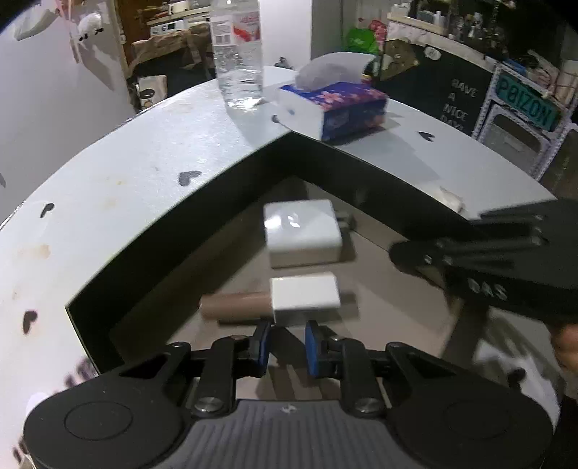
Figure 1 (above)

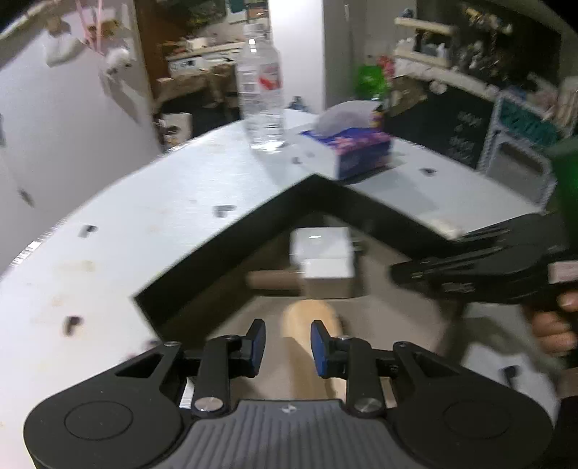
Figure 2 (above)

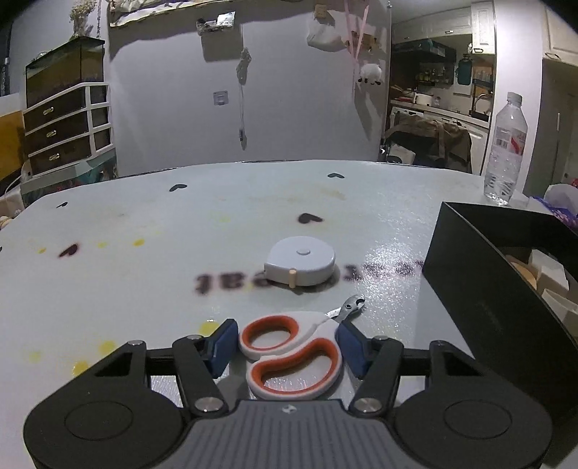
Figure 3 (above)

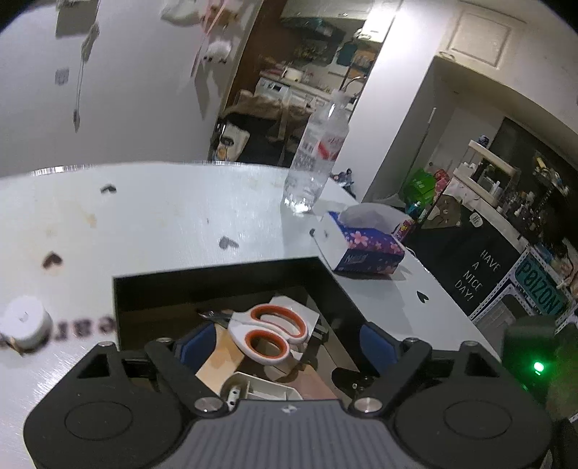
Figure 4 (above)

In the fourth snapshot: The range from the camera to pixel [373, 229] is 38.6 cm.
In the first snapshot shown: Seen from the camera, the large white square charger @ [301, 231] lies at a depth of 18.1 cm.
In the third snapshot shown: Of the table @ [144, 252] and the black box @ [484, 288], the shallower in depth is the black box.
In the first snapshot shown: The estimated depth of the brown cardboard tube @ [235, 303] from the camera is 16.2 cm.
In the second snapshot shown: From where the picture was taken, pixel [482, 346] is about 18.8 cm away.
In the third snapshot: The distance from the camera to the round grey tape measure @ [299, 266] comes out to 19.9 cm.
